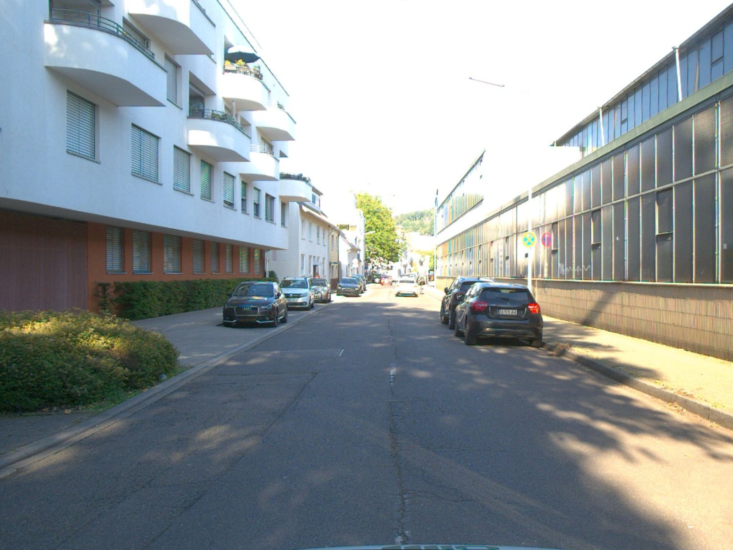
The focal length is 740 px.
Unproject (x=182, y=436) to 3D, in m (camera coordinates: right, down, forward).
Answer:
(-1.87, 1.56, 7.63)

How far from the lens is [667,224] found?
15.2 m

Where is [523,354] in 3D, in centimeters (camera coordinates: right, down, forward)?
(327, 157, 1526)

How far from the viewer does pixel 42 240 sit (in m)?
21.1

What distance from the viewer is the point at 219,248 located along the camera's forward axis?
39.3 m

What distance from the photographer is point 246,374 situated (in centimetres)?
1216

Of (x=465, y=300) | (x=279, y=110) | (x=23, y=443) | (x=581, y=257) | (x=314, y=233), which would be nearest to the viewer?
(x=23, y=443)

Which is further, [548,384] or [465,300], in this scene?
[465,300]

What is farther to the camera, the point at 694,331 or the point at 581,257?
the point at 581,257

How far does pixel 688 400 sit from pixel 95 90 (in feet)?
57.2

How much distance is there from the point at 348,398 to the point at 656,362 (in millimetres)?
5990

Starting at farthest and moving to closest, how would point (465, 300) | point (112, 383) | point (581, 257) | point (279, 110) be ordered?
point (279, 110) → point (581, 257) → point (465, 300) → point (112, 383)

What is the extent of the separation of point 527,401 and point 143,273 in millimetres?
21915

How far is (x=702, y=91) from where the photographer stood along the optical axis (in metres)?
13.4

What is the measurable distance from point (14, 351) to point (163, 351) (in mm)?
3084

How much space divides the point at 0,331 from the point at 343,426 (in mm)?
4909

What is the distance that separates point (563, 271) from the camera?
24176 mm

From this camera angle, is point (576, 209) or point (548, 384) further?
point (576, 209)

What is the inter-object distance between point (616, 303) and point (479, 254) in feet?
90.4

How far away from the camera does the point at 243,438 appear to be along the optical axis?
24.1ft

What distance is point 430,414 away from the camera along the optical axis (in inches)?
328

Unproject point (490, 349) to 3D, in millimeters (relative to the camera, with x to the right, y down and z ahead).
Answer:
(2772, 1567, 16348)

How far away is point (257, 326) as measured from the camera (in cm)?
2370
